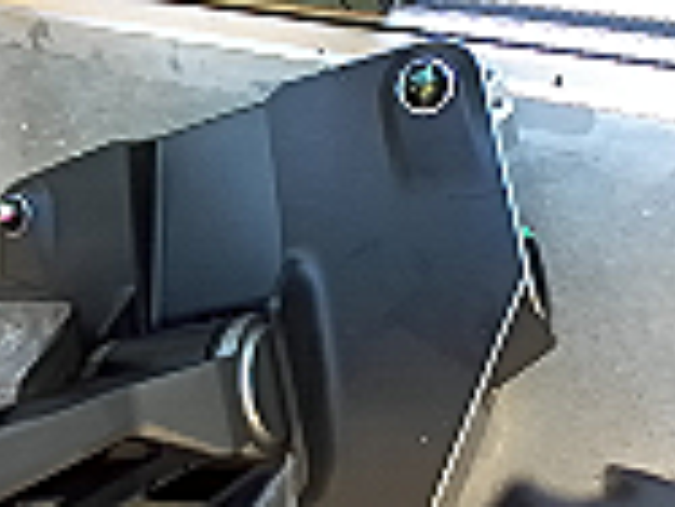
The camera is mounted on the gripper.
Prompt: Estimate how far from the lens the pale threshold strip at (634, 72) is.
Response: 0.602 meters

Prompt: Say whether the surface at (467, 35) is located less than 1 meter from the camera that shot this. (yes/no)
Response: yes

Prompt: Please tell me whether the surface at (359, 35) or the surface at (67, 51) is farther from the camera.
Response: the surface at (67, 51)

